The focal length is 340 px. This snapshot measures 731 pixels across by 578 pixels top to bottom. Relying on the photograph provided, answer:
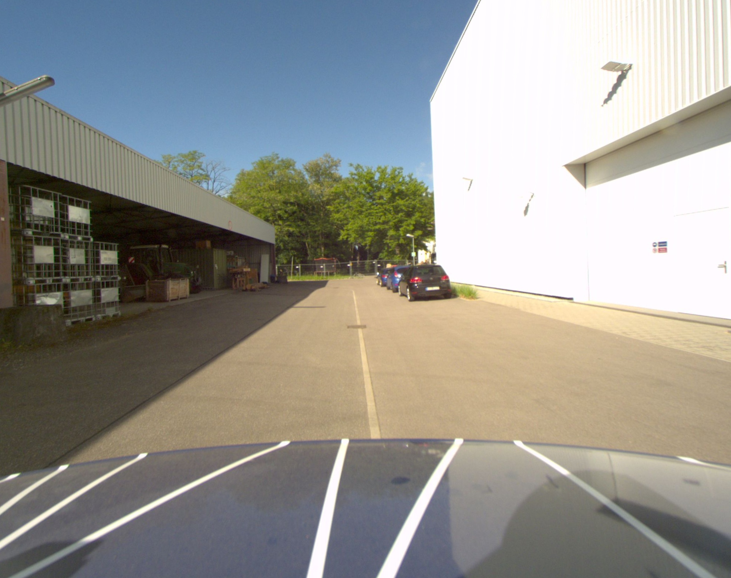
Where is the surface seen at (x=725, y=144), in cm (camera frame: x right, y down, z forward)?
(713, -289, 701)

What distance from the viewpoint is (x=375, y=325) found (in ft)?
32.7

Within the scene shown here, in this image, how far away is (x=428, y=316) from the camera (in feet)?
35.3

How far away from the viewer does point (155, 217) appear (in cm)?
2112

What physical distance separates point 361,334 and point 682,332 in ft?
21.5

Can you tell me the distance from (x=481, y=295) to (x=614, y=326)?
803cm

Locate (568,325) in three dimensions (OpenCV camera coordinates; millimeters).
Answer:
(4701, 819, 8216)

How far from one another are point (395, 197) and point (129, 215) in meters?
31.4

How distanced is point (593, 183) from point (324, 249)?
4608 centimetres

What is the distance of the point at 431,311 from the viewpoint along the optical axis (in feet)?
38.2

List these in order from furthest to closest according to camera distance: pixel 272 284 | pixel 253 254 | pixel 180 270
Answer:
pixel 253 254, pixel 272 284, pixel 180 270

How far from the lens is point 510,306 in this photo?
11.7 metres

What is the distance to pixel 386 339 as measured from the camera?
7940mm

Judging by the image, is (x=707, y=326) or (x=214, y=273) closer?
(x=707, y=326)

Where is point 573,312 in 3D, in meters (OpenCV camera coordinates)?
(5.87, 0.62, 10.00)

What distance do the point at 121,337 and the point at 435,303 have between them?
34.5ft

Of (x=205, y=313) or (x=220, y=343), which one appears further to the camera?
(x=205, y=313)

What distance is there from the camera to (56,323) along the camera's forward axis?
6.86 metres

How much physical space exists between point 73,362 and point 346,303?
10.6m

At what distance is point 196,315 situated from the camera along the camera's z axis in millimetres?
11517

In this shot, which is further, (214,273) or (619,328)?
(214,273)

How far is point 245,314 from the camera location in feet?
38.1

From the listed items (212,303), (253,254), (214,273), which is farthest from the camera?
(253,254)
